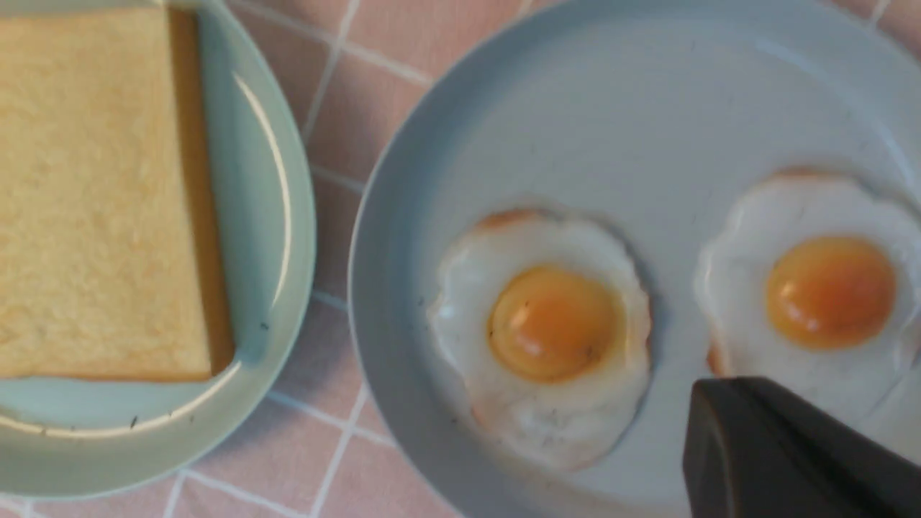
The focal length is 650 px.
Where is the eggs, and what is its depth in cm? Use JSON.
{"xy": [555, 323], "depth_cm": 20.7}
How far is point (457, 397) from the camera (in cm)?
22.0
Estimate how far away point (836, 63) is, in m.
0.19
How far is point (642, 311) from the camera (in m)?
0.21
